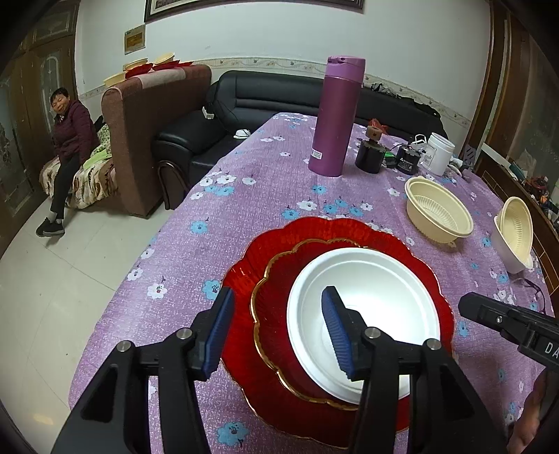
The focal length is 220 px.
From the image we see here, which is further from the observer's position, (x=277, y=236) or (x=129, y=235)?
(x=129, y=235)

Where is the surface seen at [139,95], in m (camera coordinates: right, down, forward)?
(-0.752, -0.751, 0.794)

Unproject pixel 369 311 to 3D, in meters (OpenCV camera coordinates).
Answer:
(0.070, 0.060, 0.150)

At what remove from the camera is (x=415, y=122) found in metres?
1.211

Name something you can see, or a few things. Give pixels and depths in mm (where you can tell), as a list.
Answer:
- person [67, 149]
- white bowl [509, 254]
- tall purple flask [335, 115]: 301 mm
- dark jar [370, 156]: 394 mm
- cream bowl [438, 209]: 337 mm

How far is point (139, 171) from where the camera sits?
1.078 meters

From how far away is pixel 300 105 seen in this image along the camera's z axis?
131.3 centimetres

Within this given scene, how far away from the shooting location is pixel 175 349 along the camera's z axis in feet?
0.213

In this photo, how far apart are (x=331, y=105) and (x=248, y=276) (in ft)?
0.952

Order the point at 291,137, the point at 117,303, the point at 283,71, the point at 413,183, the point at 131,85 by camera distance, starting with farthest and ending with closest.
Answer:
the point at 283,71
the point at 131,85
the point at 291,137
the point at 413,183
the point at 117,303

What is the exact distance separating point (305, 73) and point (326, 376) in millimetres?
1842

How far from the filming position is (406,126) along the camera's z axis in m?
1.238

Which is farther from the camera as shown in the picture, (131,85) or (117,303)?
(131,85)

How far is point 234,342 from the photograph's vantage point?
0.431 ft

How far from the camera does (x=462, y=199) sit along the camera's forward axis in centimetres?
41.5

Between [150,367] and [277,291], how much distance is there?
0.438ft

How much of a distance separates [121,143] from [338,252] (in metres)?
1.286

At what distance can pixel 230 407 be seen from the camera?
11.9cm
